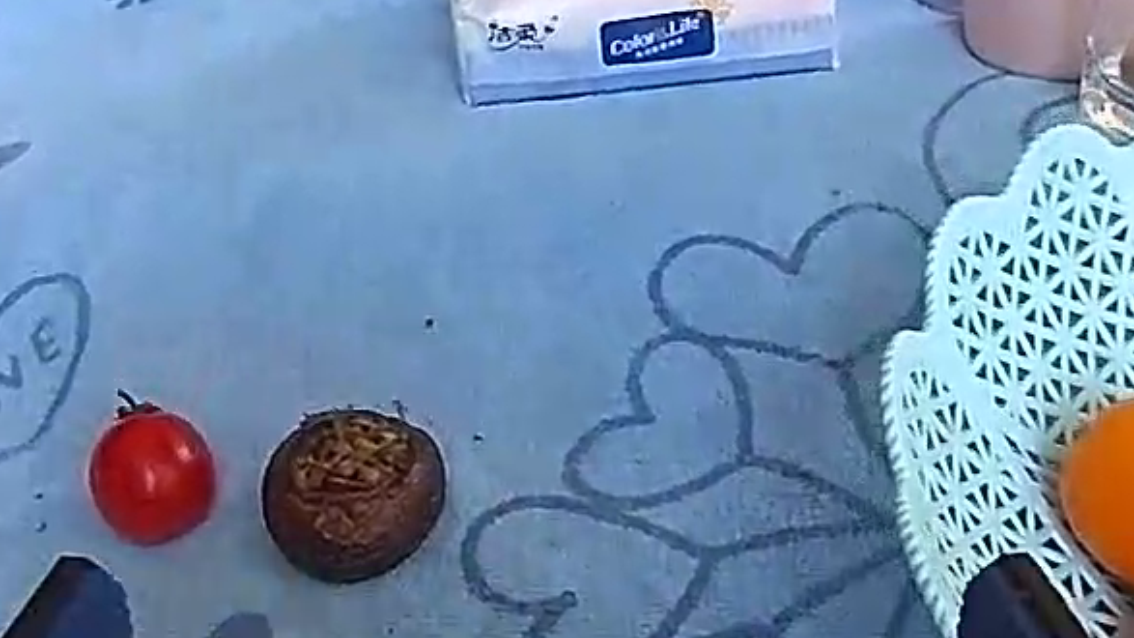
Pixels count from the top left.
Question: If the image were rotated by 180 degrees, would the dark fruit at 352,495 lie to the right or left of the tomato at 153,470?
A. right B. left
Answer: B.

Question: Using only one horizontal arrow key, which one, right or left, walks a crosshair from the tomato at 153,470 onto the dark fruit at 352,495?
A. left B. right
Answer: B.

